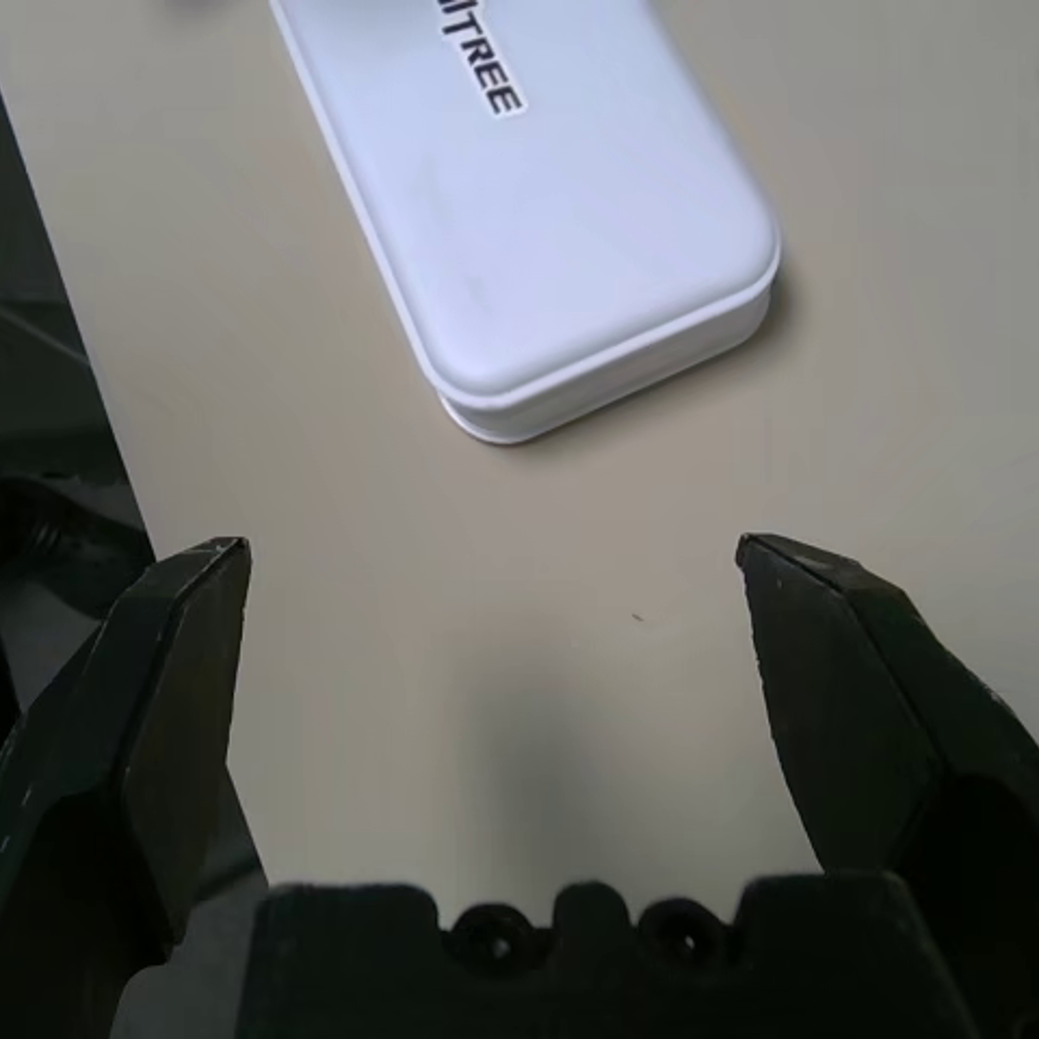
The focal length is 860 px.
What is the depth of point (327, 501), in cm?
21.8
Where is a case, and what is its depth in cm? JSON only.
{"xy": [550, 206], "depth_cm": 19.8}
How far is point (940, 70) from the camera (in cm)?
20.8
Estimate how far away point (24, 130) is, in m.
0.269
